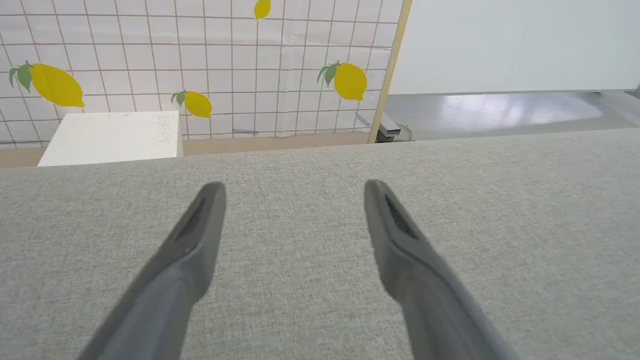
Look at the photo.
<question>In three-dimensional space, how far apart are the point at (438,346) and the point at (219,336)?</question>
<answer>11 centimetres or so.</answer>
<question>Depth reading at the point at (117,143)?</question>
<answer>Looks like 60 centimetres.</answer>
<question>What distance is the point at (385,80) from the camera at?</question>
<answer>Somewhere near 82 centimetres.</answer>
<question>In this photo, does the point at (252,90) lie less than 60 centimetres from the point the shot was taken from? (yes/no)</question>
<answer>No</answer>
<question>distance from camera to the point at (632,209)?</question>
<answer>Close to 27 centimetres.</answer>
<question>Is distance camera to the point at (560,324) smaller than 40 centimetres? (yes/no)</question>
<answer>Yes</answer>
<question>Which one is farther, camera-wise: the point at (438,346) or the point at (219,336)?</question>
<answer>The point at (219,336), I'd say.</answer>
<question>how far away is the point at (117,143) from the point at (252,90)</question>
<answer>Looks like 29 centimetres.</answer>
